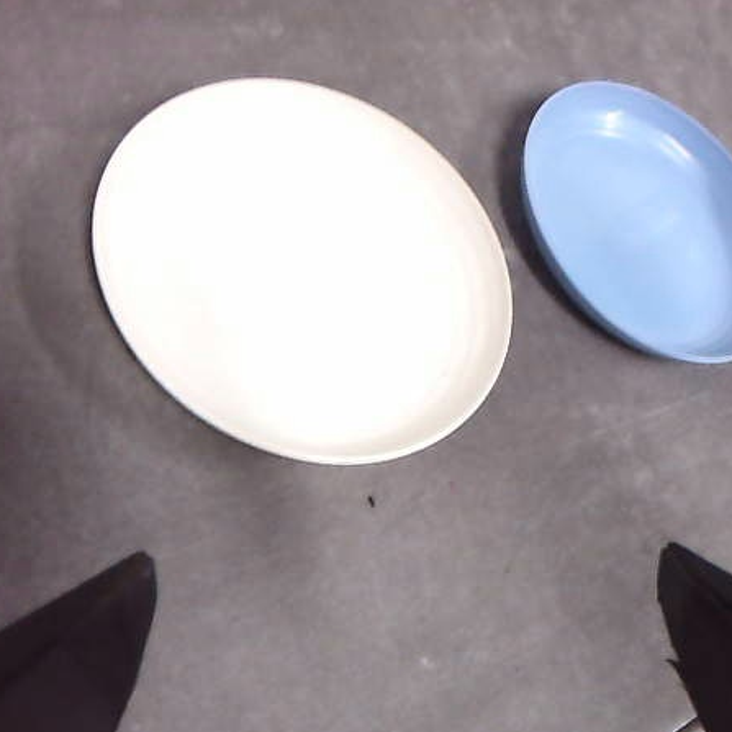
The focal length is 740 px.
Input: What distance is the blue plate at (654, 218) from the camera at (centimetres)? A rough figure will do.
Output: Depth: 50 centimetres.
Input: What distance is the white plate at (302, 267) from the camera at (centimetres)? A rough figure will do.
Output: Depth: 37 centimetres.
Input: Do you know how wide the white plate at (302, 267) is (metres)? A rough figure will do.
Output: Something like 0.20 metres.
